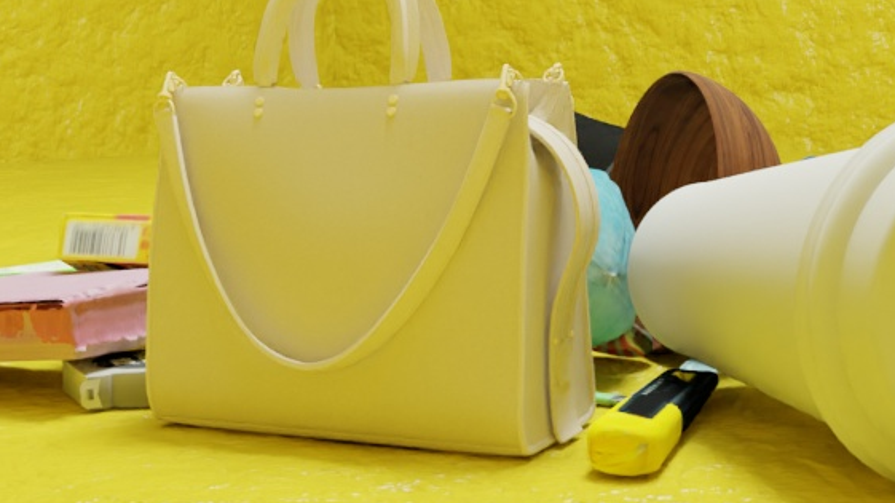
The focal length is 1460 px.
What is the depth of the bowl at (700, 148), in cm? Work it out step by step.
Edges: (757, 116), (611, 352)
Actual span across the view ~ 14.6 cm
Apparent span = sqrt((757 - 611)**2 + (352 - 116)**2) = 278 px
Depth = focal length * actual span / apparent span = 1460 * 14.6 / 278 = 76.7 cm
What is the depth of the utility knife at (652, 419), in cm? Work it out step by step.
Edges: (589, 462), (719, 379)
Actual span across the view ~ 6.5 cm
Apparent span = sqrt((719 - 589)**2 + (462 - 379)**2) = 154 px
Depth = focal length * actual span / apparent span = 1460 * 6.5 / 154 = 61.6 cm
